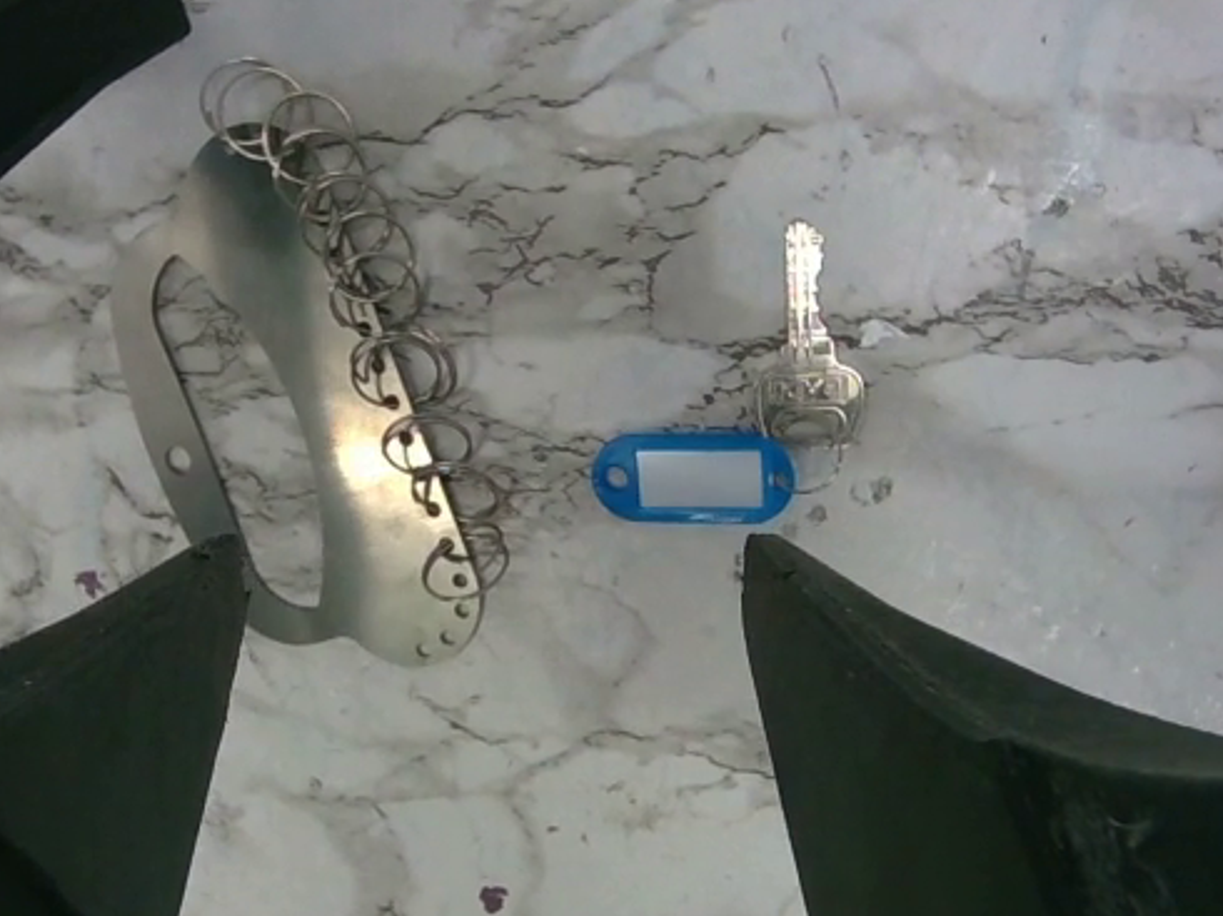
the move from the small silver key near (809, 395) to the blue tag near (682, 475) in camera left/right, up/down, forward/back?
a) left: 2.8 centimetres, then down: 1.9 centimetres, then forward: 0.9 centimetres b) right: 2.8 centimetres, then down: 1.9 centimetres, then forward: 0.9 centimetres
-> a)
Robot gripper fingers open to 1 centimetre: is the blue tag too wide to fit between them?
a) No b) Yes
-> b)
